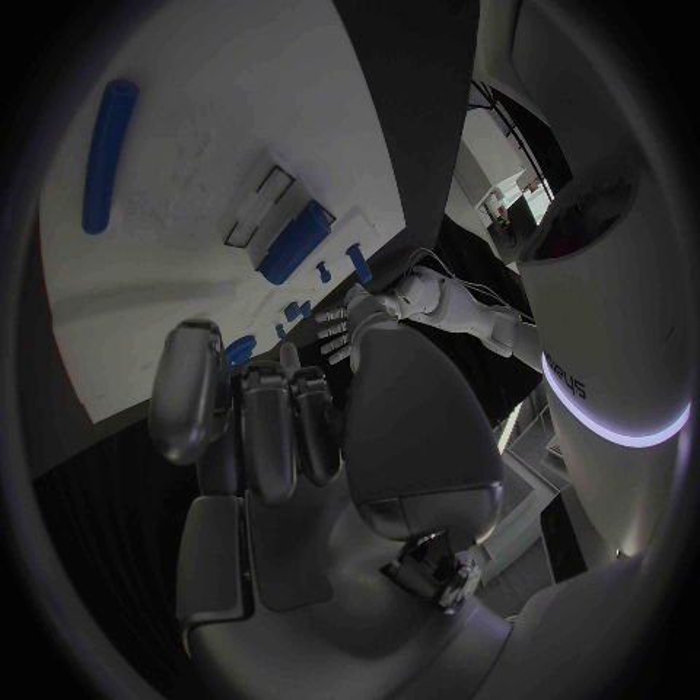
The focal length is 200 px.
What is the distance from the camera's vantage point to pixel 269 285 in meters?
0.21

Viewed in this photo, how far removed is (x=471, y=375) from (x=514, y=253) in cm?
94.3

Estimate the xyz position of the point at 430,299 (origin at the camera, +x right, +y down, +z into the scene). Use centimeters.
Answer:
(20.7, -9.7, 44.2)

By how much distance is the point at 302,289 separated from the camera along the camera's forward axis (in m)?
0.28

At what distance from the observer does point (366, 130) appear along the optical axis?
107 mm

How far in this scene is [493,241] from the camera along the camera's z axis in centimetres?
127.0

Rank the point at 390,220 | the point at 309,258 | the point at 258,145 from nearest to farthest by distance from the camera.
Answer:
the point at 258,145
the point at 309,258
the point at 390,220

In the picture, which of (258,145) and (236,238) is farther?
(236,238)

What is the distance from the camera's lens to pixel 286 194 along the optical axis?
0.11 meters

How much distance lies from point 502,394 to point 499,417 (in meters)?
0.14

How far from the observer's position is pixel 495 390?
116.4cm

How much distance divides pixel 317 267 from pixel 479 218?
1605mm

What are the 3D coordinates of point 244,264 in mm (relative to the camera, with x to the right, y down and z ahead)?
(-90, -61, 155)

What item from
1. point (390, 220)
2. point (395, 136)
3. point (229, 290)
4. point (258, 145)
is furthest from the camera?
point (390, 220)

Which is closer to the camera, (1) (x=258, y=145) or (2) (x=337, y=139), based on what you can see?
(1) (x=258, y=145)

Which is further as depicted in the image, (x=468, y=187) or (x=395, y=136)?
(x=468, y=187)

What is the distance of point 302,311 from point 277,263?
0.18 metres

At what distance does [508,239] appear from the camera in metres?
1.16

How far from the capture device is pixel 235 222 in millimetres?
101

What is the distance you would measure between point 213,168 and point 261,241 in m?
0.06

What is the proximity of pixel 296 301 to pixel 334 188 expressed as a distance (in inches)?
6.92

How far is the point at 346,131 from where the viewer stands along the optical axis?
0.330ft

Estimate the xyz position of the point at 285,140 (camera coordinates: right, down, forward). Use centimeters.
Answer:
(-3.4, -9.6, 8.5)
